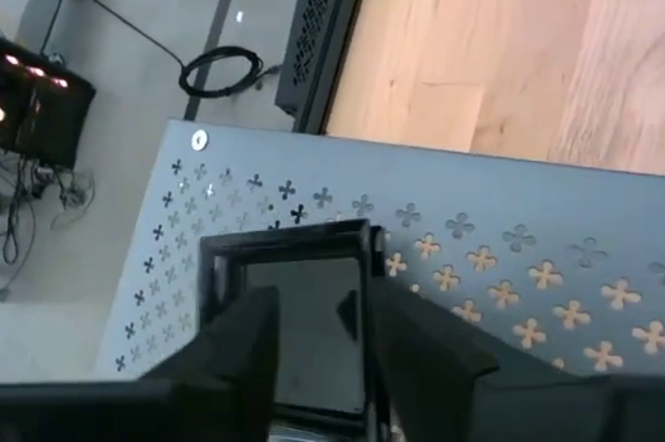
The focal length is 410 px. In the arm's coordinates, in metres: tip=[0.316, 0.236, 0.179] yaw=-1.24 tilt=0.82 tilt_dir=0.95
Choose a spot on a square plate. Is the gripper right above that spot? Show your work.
Square plate: pixel (298, 322)
Where the gripper would land: (344, 296)
Offset right in the picture ≈ -0.015 m
Offset up in the picture ≈ -0.007 m
Picture right, in the arm's axes = (cos(yaw), sin(yaw)) = (cos(-1.24), sin(-1.24)) = (0.325, -0.946)
Picture up, in the arm's axes = (-sin(yaw), cos(yaw)) = (0.946, 0.325)
Move = offset right · picture right + offset up · picture up = -0.015 · (0.325, -0.946) + (-0.007) · (0.946, 0.325) = (-0.011, 0.012) m
Goal = tip + move = (0.316, 0.236) + (-0.011, 0.012) = (0.305, 0.248) m
Distance to move = √((-0.011)² + 0.012²) = 0.016 m
Lined up (within 0.02 m)? 0.016 < 0.02, so yes
